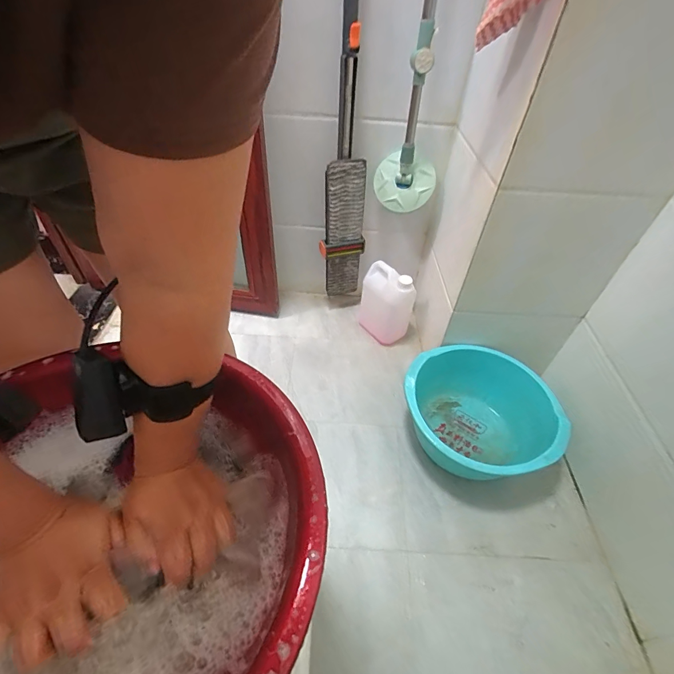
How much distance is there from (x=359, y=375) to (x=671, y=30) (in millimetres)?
922

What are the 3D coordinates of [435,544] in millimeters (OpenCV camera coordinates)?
(207, 441, 774)

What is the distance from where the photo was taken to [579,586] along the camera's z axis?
720 mm

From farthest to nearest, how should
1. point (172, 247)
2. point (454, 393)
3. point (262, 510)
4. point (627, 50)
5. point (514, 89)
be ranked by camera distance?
point (454, 393)
point (627, 50)
point (514, 89)
point (262, 510)
point (172, 247)

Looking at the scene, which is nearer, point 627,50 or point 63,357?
point 63,357

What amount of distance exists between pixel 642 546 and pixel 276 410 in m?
0.788

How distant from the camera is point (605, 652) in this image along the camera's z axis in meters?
0.649

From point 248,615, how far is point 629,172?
854 mm

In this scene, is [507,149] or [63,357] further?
[507,149]

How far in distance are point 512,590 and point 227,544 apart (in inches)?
26.14

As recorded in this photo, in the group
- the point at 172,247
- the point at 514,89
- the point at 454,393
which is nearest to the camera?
the point at 172,247

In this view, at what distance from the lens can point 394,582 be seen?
0.720 metres

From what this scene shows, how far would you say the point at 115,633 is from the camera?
27.5cm

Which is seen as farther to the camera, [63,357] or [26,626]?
[63,357]

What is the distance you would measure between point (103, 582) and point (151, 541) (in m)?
0.042

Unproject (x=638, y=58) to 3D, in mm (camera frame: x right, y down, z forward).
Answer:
(531, -490, 675)

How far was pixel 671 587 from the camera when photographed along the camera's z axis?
2.071 feet

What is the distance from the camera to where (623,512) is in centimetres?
73.4

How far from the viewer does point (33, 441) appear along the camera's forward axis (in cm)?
38.4

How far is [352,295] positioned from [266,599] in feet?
3.489

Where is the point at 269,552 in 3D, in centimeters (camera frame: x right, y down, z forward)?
(-6.1, 19.4, 32.6)

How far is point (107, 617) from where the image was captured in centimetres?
28.1

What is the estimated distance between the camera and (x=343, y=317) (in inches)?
48.37
